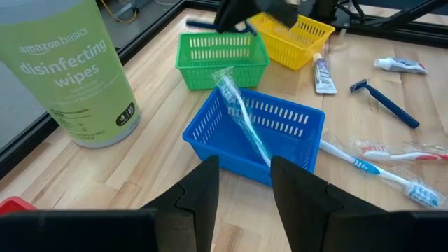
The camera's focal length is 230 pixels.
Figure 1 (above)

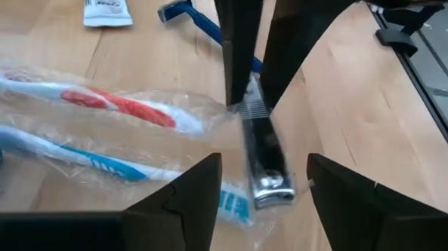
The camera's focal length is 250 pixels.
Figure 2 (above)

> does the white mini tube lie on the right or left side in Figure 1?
right
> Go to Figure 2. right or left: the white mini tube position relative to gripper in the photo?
left
